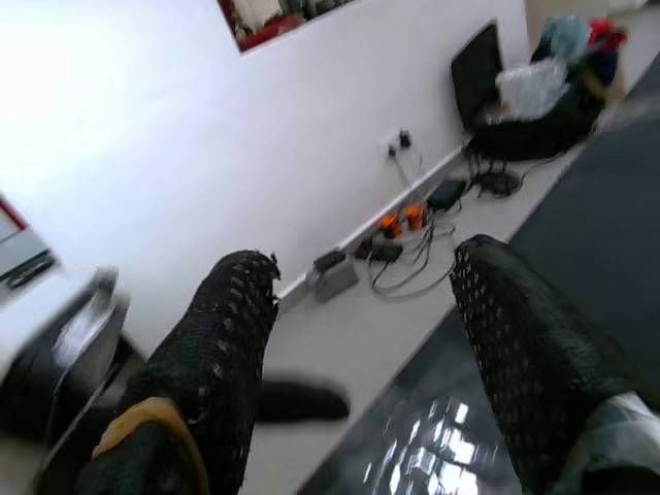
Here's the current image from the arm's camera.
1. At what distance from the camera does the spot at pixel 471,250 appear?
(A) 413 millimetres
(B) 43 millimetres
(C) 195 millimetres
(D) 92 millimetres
(D)
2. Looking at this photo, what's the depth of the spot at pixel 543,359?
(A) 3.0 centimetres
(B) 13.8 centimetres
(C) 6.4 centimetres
(C)
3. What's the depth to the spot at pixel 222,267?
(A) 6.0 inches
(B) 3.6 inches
(B)
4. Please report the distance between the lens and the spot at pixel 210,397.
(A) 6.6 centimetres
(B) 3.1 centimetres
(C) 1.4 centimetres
(A)
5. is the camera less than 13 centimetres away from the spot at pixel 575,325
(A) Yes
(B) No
(A)
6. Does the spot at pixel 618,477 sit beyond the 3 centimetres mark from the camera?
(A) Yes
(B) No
(A)
